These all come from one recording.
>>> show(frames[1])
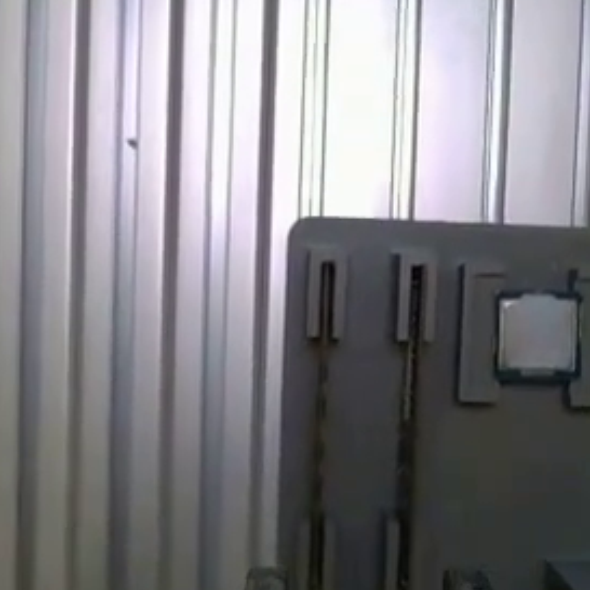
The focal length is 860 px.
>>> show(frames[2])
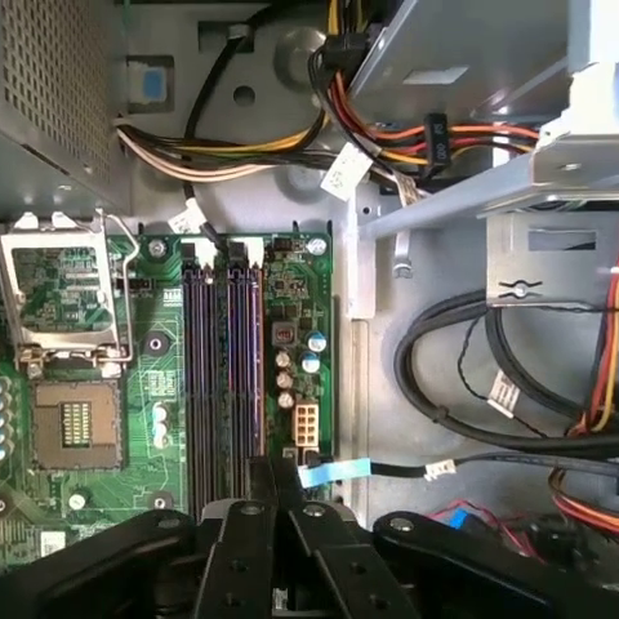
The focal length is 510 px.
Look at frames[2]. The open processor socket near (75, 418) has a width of 4.0cm.
